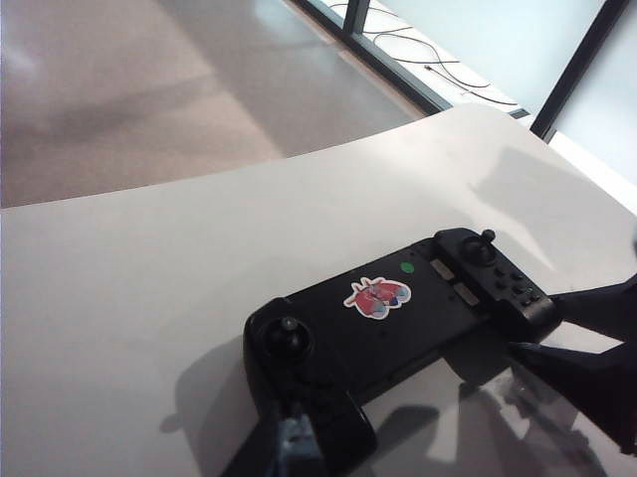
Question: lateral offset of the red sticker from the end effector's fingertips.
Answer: right 44 mm

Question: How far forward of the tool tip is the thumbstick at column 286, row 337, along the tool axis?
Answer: 141 mm

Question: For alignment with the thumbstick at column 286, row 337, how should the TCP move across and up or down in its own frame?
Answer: left 16 mm, then down 101 mm

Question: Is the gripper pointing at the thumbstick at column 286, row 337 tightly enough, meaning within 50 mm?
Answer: no

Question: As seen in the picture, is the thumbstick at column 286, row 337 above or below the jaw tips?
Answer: above

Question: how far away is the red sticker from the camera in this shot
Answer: 317 mm

